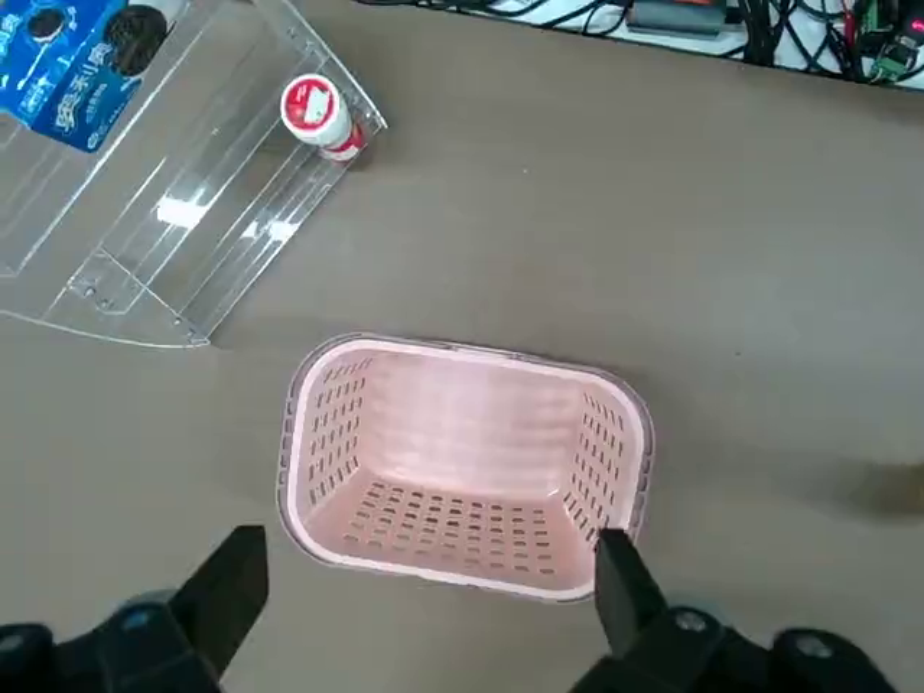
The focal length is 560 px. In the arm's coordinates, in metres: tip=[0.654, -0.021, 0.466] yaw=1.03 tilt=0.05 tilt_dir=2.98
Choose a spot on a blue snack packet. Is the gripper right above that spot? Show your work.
Blue snack packet: at (74, 65)
Going straight down, the gripper lands at: (471, 366)
Gap right in the image ≈ -0.248 m
Gap up in the image ≈ 0.220 m
Image right, in the arm's axes = (cos(yaw), sin(yaw)) = (cos(1.03), sin(1.03)) = (0.515, 0.857)
Image up, in the arm's axes = (-sin(yaw), cos(yaw)) = (-0.857, 0.515)
Move = gap right · image right + gap up · image up = -0.248 · (0.515, 0.857) + 0.220 · (-0.857, 0.515) = (-0.316, -0.099) m
Goal = tip + move = (0.654, -0.021) + (-0.316, -0.099) = (0.338, -0.120) m
Length of the move = √((-0.316)² + (-0.099)²) = 0.331 m
Lined up (within 0.02 m)? 0.331 ≥ 0.02, so no
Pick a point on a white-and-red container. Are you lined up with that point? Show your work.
White-and-red container: at (322, 120)
Going straight down, the gripper lands at: (471, 366)
Gap right in the image ≈ -0.126 m
Gap up in the image ≈ 0.227 m
Image right, in the arm's axes = (cos(yaw), sin(yaw)) = (cos(1.03), sin(1.03)) = (0.515, 0.857)
Image up, in the arm's axes = (-sin(yaw), cos(yaw)) = (-0.857, 0.515)
Move = gap right · image right + gap up · image up = -0.126 · (0.515, 0.857) + 0.227 · (-0.857, 0.515) = (-0.259, 0.009) m
Goal = tip + move = (0.654, -0.021) + (-0.259, 0.009) = (0.395, -0.012) m
Length of the move = √((-0.259)² + 0.009²) = 0.259 m
Lined up (within 0.02 m)? 0.259 ≥ 0.02, so no
